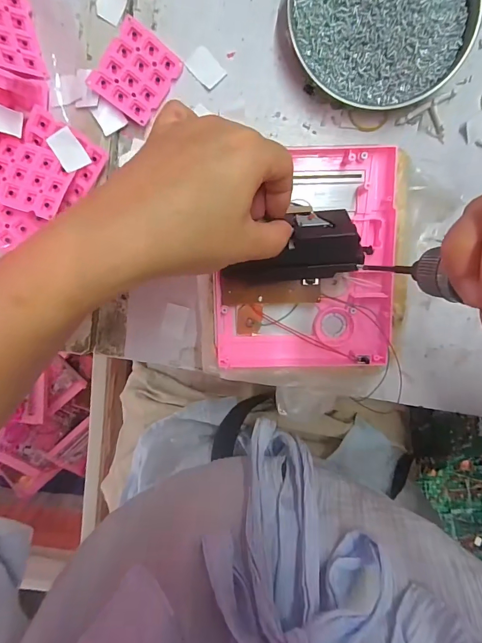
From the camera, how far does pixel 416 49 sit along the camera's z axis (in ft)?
0.858

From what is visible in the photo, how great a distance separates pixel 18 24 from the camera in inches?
10.37

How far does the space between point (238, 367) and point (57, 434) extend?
0.759 meters

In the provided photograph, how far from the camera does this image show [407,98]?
0.891 feet

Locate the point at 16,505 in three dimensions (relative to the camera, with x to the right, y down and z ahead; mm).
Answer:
(-513, 415, 880)

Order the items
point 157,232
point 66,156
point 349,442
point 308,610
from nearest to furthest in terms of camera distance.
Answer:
point 157,232
point 308,610
point 66,156
point 349,442

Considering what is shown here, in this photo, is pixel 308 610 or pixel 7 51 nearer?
pixel 308 610

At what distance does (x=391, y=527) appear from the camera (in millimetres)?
267

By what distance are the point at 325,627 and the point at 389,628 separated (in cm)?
4.9

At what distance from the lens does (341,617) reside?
19.5cm

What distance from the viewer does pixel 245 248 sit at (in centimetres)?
19.9

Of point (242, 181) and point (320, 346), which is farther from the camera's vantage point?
point (320, 346)

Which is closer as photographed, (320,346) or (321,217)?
(321,217)

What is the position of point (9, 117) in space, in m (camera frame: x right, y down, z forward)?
(-0.167, -0.149, 0.260)

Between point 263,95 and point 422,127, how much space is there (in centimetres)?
13.1

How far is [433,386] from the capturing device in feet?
1.134

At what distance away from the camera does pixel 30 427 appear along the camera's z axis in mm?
876

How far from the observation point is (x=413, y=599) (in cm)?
22.6

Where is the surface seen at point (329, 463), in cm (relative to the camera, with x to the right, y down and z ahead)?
(8.6, 13.6, 37.5)

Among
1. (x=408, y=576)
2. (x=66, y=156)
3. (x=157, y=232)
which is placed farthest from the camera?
(x=66, y=156)

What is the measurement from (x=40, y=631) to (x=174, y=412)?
0.212 metres

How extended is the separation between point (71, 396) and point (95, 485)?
30.3 cm

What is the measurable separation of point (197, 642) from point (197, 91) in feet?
1.160
